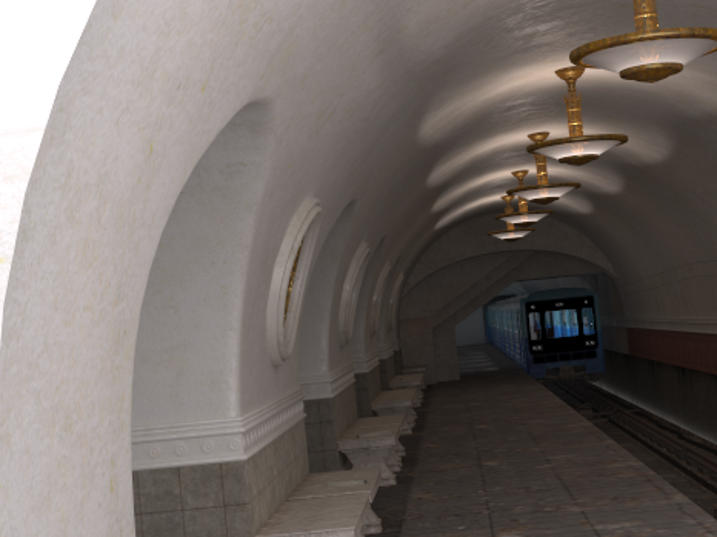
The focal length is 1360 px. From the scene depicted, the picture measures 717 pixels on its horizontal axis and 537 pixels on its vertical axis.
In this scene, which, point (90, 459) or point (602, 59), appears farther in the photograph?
point (602, 59)

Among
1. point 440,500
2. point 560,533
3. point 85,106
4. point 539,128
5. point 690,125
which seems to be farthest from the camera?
point 539,128

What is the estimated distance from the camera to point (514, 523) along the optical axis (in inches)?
425

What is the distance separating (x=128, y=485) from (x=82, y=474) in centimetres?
66

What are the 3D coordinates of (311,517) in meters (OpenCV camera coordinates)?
(-0.30, 1.60, 8.74)

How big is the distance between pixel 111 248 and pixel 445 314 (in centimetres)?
2952

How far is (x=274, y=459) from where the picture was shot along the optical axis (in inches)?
372

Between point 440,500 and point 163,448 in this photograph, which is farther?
point 440,500

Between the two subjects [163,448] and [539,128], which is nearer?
[163,448]

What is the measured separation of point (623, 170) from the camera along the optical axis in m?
20.7

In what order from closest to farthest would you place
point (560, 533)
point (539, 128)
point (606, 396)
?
point (560, 533), point (539, 128), point (606, 396)

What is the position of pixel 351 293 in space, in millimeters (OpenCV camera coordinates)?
(-72, 277, 15270)

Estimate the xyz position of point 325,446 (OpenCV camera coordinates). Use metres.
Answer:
(-0.34, 1.85, 14.12)

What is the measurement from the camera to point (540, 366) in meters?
37.3

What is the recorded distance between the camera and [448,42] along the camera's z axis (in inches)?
392

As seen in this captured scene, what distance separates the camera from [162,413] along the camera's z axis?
819 centimetres

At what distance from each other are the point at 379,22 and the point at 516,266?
27.4 meters

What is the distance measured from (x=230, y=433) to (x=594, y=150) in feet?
20.5

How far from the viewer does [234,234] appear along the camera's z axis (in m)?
7.92

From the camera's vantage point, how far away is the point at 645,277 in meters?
28.2

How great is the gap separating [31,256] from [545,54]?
354 inches

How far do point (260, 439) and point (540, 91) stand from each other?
22.8ft

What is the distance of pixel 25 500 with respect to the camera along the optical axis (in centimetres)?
409
